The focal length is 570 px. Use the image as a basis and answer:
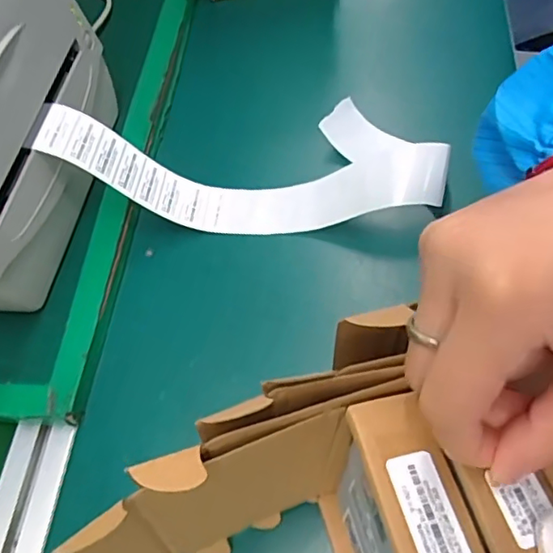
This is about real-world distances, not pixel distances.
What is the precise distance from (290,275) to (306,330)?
0.139 feet

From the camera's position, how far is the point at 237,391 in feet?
1.358

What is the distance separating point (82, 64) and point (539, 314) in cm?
37.5

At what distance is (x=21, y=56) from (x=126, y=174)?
0.095 m

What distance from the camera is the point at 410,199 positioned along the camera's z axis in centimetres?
36.6

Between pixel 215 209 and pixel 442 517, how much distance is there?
0.294 meters

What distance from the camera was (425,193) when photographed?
0.365 metres

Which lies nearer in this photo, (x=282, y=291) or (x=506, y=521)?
(x=506, y=521)

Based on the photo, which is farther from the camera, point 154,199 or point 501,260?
point 154,199

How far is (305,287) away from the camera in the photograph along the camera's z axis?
0.414 metres

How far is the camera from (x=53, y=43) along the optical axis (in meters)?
0.381

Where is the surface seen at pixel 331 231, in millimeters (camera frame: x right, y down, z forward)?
(39, -32, 402)

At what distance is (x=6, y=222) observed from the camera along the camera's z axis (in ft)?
1.111

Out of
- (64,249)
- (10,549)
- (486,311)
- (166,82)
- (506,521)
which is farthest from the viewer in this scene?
(166,82)

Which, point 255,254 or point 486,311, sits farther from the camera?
point 255,254

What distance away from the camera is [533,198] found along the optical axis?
0.166 meters

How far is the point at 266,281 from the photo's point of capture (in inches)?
16.46

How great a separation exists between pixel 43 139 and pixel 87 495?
9.02 inches

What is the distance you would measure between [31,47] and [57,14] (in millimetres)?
37

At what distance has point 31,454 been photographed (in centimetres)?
35.7

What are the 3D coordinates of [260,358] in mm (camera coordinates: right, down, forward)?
(-12, 60, 419)

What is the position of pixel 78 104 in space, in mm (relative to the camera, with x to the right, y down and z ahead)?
(-145, -125, 412)

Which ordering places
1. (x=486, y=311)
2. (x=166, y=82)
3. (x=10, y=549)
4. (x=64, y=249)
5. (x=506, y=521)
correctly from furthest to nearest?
(x=166, y=82)
(x=64, y=249)
(x=10, y=549)
(x=506, y=521)
(x=486, y=311)
